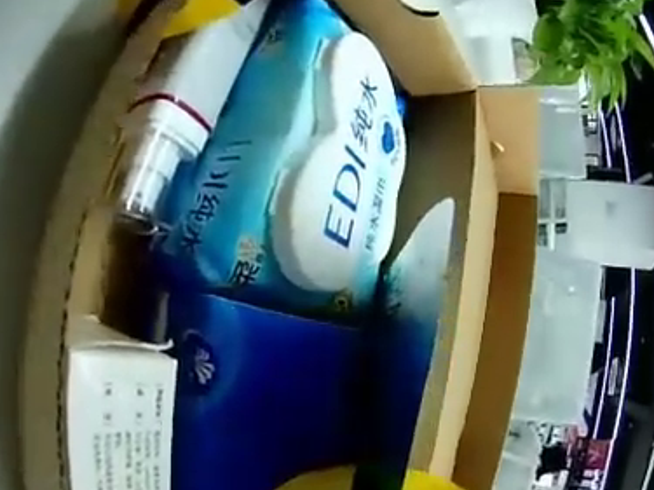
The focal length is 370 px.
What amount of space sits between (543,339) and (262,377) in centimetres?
90.4

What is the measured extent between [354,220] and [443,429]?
0.385 feet

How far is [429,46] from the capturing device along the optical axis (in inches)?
6.62

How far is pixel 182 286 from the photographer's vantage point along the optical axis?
0.106m

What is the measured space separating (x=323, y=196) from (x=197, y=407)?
0.255ft

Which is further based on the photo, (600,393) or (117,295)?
(600,393)

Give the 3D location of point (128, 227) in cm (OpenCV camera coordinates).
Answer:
(-7.0, -0.8, 11.7)

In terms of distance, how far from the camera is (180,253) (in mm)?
108

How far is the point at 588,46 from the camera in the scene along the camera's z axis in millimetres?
386

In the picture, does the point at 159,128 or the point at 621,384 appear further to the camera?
the point at 621,384

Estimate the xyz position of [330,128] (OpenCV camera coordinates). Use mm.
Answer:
(1, -42, 129)

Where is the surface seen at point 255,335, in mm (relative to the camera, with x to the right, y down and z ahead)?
(-22, 27, 110)

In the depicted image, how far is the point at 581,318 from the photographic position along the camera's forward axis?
779mm

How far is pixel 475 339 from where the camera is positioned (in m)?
0.240

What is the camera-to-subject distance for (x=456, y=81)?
191mm

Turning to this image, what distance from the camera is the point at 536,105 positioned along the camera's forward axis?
7.78 inches

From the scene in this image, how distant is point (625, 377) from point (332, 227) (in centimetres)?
510.8

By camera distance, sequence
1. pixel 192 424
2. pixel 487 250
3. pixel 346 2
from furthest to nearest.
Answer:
pixel 487 250, pixel 346 2, pixel 192 424

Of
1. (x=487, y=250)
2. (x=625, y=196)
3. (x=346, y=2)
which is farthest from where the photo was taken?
(x=625, y=196)

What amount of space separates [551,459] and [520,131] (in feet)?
9.949

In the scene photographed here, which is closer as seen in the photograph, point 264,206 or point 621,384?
point 264,206

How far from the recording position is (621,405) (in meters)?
3.186

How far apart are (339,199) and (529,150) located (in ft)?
0.645
